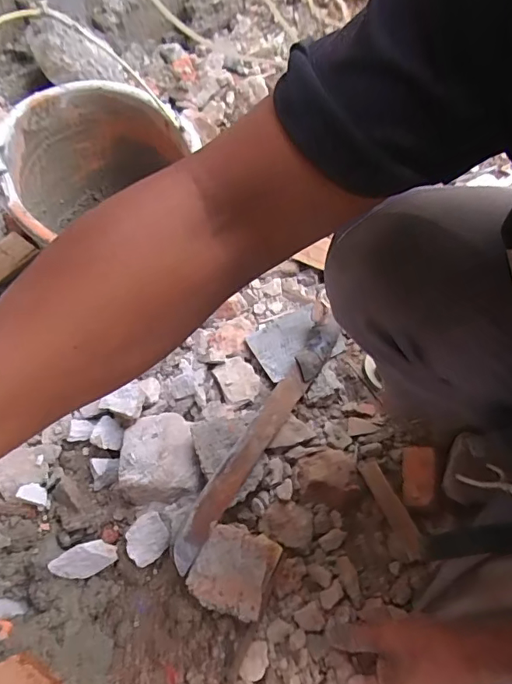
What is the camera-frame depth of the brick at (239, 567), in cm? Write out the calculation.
Edge pixels: (243, 524), (212, 611)
Real span across the view ≈ 10.8 cm
Apparent span = √((243 - 212)² + (611 - 524)²) = 92 px
Focal length ≈ 480 px
Depth = focal length × real span / apparent span = 480 × 10.8 / 92 = 56.3 cm
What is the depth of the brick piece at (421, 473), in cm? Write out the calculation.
Edge pixels: (419, 446), (419, 508)
Real span across the view ≈ 8.0 cm
Apparent span = 508 - 446 = 62 px
Depth = focal length × real span / apparent span = 480 × 8.0 / 62 = 61.9 cm
